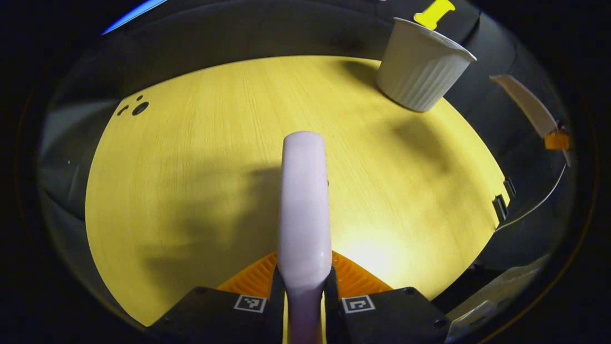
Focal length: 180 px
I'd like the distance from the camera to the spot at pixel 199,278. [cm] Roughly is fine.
~15 cm
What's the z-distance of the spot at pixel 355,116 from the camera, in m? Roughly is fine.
~0.31 m
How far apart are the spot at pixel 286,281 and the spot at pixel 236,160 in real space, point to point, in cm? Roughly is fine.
~19 cm
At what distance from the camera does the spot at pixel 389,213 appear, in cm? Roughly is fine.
~23 cm
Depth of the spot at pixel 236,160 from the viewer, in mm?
~236 mm
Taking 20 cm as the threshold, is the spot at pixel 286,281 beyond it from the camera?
no
